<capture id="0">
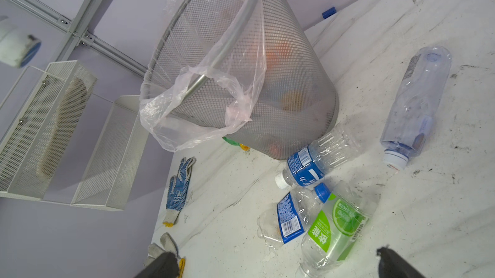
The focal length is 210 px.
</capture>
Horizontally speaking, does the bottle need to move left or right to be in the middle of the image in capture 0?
left
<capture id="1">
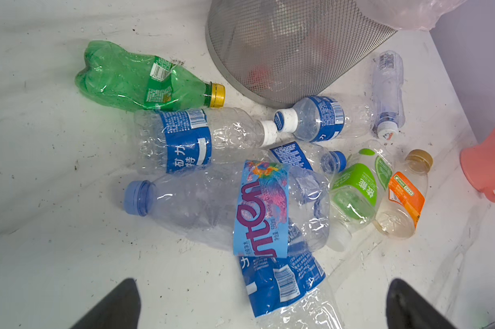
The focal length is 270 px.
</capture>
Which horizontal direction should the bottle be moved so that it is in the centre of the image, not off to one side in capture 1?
left
